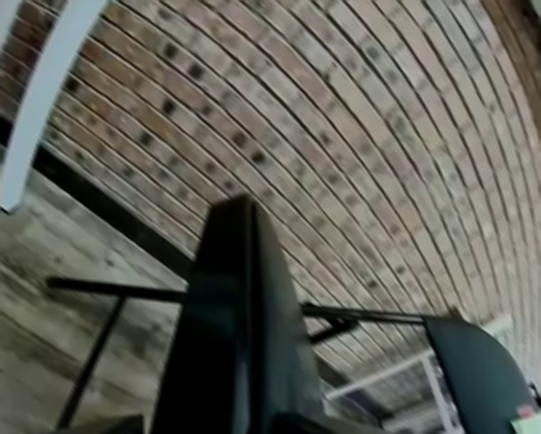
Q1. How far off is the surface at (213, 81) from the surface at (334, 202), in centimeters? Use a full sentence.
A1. The actual distance between the surface at (334, 202) and the surface at (213, 81) is close to 46.4 centimeters.

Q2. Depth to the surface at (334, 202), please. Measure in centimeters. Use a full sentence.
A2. Along the camera's viewing axis, the surface at (334, 202) is 80.8 centimeters out.

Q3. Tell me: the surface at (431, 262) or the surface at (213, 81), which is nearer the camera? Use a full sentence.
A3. Between the surface at (213, 81) and the surface at (431, 262), the nearer to the camera turns out to be the surface at (213, 81).

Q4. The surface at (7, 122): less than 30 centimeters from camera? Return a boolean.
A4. False

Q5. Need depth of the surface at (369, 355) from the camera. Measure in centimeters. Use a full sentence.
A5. In camera coordinates, the surface at (369, 355) has a depth of 112.9 centimeters.

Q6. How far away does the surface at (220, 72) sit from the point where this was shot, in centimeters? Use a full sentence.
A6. The z-distance from the camera to the surface at (220, 72) is 64.9 centimeters.

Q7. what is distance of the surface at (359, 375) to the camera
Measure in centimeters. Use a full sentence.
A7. By my estimate, the surface at (359, 375) is 119.7 centimeters from the camera.

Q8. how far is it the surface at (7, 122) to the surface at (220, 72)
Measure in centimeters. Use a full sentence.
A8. The estimated distance from the surface at (220, 72) to the surface at (7, 122) is 69.0 centimeters.

